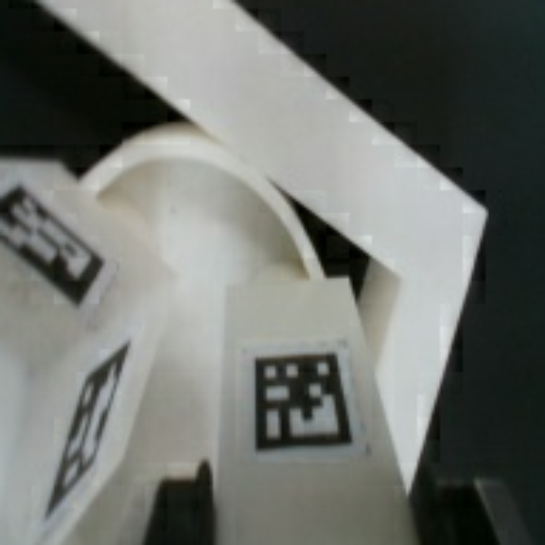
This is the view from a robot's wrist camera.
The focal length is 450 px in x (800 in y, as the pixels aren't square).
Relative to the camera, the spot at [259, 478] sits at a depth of 7.5 cm.
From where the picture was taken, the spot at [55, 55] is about 14.6 cm away.
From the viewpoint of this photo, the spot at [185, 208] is 14.7 cm away.
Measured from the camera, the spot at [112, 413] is 11.0 cm away.
